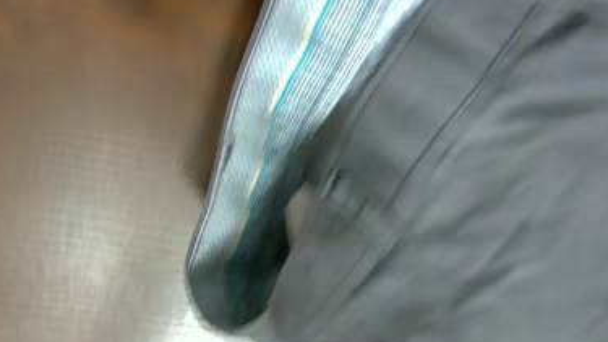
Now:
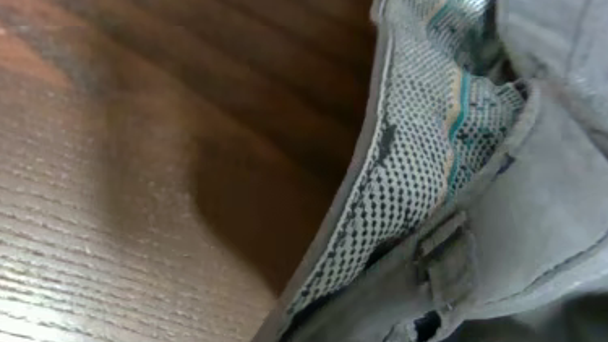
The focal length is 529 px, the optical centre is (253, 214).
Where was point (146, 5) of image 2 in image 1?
out of view
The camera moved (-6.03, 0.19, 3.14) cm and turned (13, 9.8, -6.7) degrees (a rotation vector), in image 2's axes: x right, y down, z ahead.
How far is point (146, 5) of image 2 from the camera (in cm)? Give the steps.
Match in image 1: out of view, so can't triangulate
Depth by eye ≈ 16.3 cm
